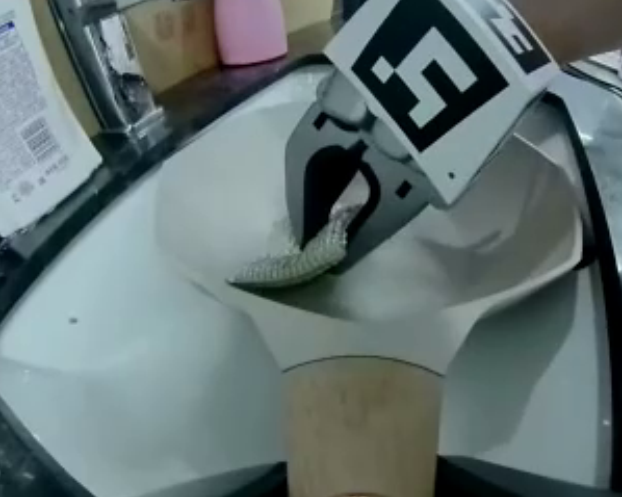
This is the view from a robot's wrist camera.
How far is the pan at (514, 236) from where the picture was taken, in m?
The pan at (514, 236) appears at a camera distance of 0.201 m.
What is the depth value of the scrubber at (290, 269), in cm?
From the lens, the scrubber at (290, 269) is about 21.5 cm away.
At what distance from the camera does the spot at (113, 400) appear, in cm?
Looking through the camera, the spot at (113, 400) is about 15.3 cm away.
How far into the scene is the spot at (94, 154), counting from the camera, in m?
From the viewpoint of this photo, the spot at (94, 154) is 0.223 m away.
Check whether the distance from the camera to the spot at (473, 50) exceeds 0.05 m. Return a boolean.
true
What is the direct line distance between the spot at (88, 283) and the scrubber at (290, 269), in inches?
In the real scene, the spot at (88, 283) and the scrubber at (290, 269) are separated by 5.7 in, point to point.
